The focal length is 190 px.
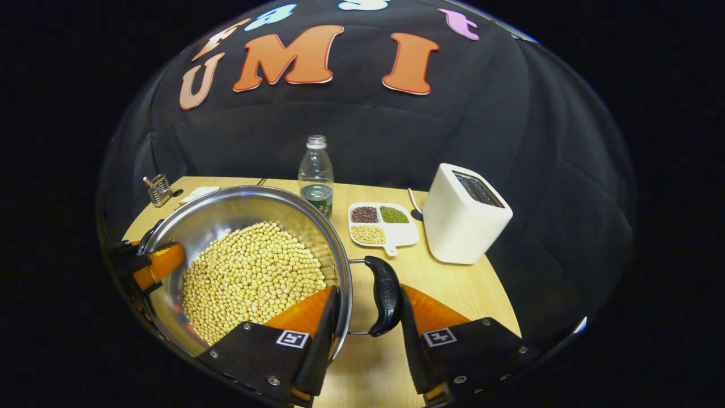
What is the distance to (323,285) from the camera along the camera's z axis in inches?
6.66

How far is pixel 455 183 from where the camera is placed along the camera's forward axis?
12.15 inches

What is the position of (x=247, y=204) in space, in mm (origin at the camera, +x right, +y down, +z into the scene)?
(-156, -5, 208)

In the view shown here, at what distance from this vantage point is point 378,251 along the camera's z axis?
13.72 inches

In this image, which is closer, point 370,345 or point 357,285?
point 370,345

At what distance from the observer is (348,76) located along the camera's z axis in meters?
0.398

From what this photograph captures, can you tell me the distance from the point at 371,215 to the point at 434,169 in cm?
37.7

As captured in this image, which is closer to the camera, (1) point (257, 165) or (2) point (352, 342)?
(2) point (352, 342)

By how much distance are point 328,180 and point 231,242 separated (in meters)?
0.188

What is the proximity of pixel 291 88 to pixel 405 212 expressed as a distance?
0.540m

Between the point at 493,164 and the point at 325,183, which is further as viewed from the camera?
the point at 493,164

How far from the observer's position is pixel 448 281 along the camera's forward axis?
292mm

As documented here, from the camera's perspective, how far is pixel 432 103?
1.526 feet

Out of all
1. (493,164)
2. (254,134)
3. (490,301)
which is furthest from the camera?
(493,164)

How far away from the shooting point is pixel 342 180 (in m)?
0.651

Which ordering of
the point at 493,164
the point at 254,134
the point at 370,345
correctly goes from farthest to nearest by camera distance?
the point at 493,164 > the point at 254,134 > the point at 370,345

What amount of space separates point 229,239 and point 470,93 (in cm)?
77.2

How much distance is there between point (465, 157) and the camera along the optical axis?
1.959ft

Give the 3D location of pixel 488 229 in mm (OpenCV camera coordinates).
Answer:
(225, 44, 268)

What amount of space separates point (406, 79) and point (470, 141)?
0.347 meters

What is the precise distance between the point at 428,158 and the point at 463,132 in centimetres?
17.9

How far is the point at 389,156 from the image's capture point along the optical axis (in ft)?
1.971

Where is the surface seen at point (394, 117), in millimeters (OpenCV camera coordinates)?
(99, -327, 505)
